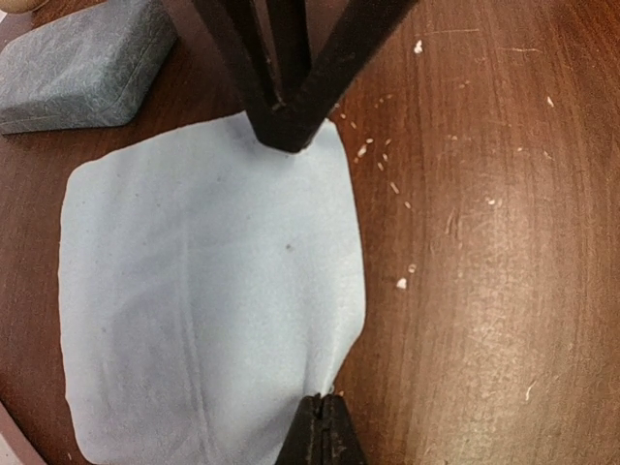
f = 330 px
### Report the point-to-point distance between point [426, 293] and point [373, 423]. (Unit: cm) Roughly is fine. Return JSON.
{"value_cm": 5}

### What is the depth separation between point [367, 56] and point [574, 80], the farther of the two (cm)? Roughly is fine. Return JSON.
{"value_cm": 5}

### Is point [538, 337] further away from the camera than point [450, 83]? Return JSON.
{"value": false}

